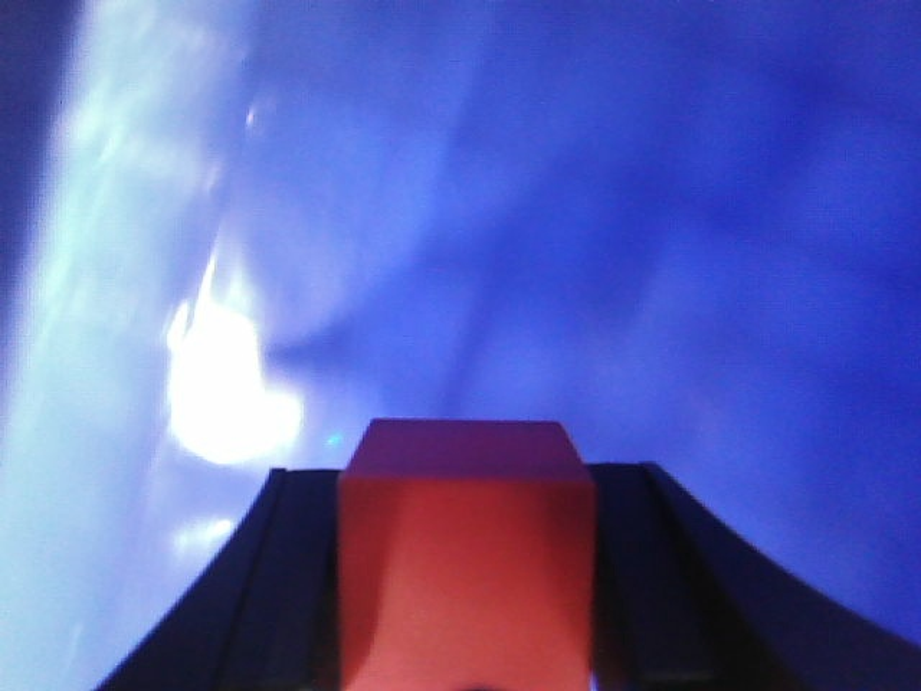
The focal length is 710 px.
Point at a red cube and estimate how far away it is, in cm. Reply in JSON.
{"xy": [468, 577], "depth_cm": 9.2}
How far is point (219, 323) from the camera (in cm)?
17.3
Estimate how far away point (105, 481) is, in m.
0.170
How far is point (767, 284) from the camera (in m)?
0.179
